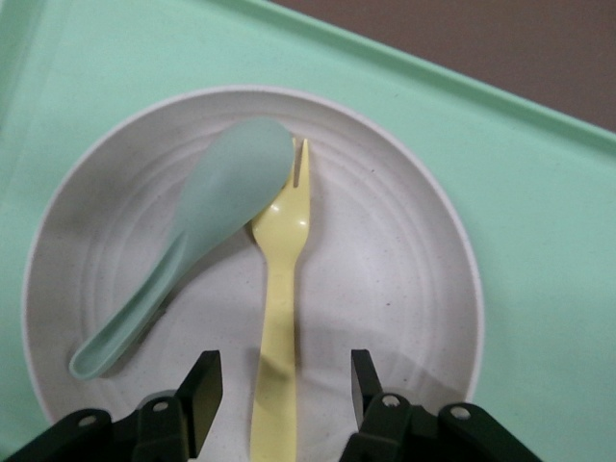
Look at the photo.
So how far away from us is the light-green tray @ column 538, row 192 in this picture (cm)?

17.2 cm.

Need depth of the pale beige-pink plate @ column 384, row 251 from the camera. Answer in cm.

17.6 cm.

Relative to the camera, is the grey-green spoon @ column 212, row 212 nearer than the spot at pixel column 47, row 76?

Yes.

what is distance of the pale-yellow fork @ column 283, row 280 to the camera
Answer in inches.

6.7 in.

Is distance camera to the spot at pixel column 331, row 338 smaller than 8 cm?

No.

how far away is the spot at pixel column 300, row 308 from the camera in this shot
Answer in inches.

7.1 in.

